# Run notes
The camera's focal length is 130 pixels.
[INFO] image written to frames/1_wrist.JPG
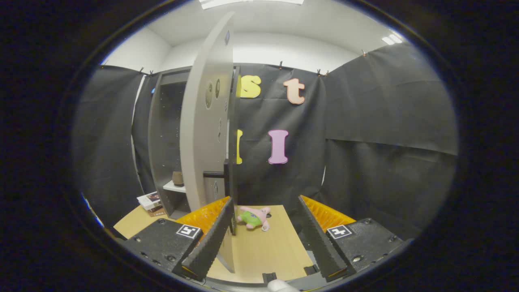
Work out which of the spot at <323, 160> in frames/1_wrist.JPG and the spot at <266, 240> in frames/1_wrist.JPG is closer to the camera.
The spot at <266, 240> in frames/1_wrist.JPG.
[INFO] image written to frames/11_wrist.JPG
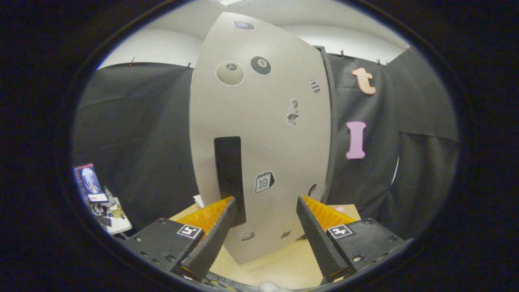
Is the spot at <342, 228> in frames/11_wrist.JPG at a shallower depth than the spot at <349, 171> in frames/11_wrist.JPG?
Yes.
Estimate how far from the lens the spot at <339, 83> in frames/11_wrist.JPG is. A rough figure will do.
Around 781 mm.
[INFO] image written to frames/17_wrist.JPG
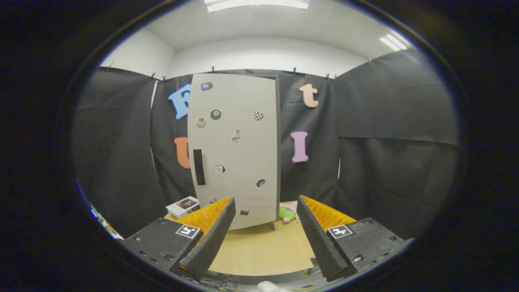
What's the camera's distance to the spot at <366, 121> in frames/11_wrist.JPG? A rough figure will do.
Around 763 mm.
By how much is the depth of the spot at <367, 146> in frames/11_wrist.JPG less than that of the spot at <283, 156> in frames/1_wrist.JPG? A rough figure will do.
336 mm.
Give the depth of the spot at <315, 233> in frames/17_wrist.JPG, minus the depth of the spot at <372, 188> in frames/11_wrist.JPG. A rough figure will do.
-720 mm.
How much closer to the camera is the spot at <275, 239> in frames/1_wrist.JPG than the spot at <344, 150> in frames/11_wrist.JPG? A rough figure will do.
304 mm.
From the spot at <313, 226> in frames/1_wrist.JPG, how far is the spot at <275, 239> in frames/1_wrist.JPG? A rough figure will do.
Around 678 mm.
